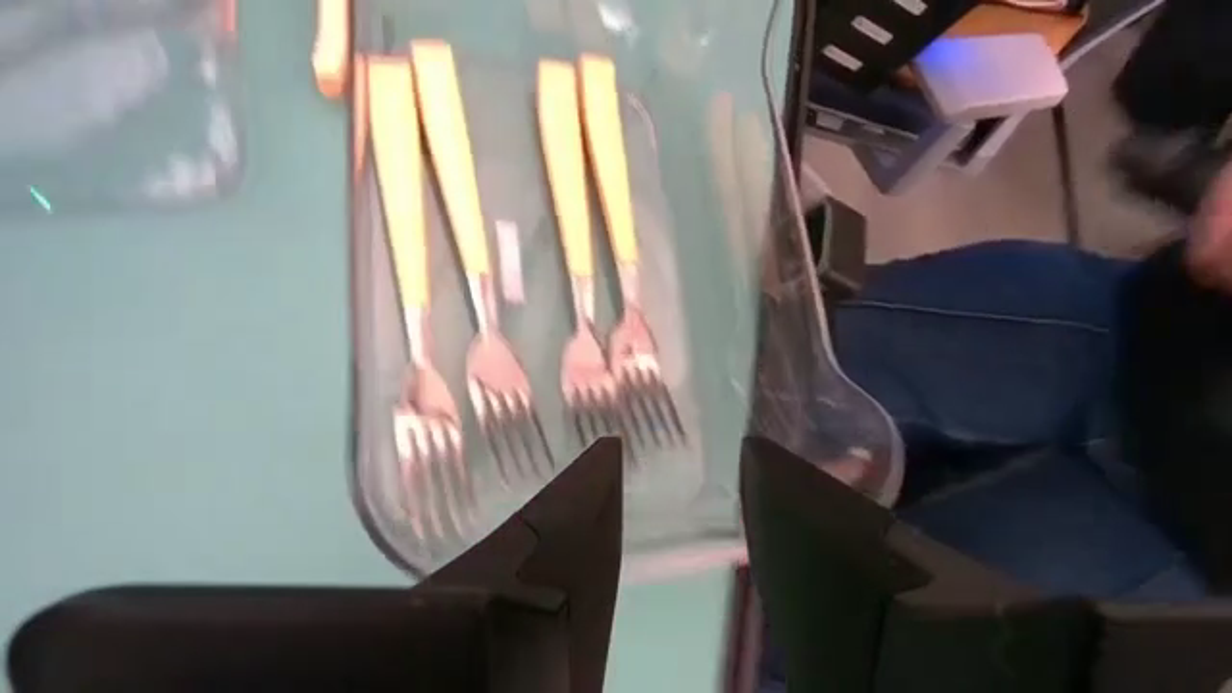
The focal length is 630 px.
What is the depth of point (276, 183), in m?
0.252
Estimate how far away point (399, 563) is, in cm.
23.4
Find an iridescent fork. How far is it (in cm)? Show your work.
Location: (497, 384)
Edge pixels: (415, 40), (522, 474)
Apparent span = sqrt((522 - 415)^2 + (474 - 40)^2) = 447 px
Real span ≈ 19.7 cm
Depth = focal length * real span / apparent span = 630 * 19.7 / 447 = 27.8 cm
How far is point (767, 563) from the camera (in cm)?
9.0
